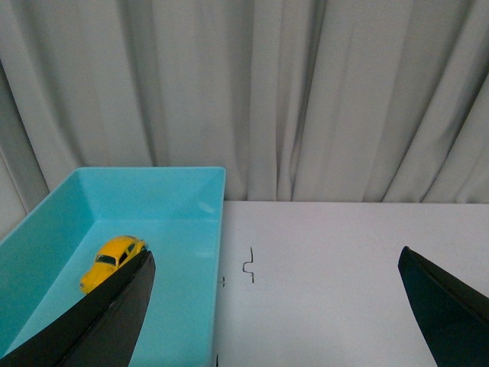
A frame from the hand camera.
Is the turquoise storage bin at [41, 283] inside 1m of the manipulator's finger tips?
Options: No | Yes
Yes
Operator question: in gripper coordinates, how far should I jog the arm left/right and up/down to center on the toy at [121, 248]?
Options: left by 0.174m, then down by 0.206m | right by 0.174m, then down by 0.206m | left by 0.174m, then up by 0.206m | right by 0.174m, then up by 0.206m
left by 0.174m, then down by 0.206m
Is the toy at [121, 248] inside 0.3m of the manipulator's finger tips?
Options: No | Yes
No
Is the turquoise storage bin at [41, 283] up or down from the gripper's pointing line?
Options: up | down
down
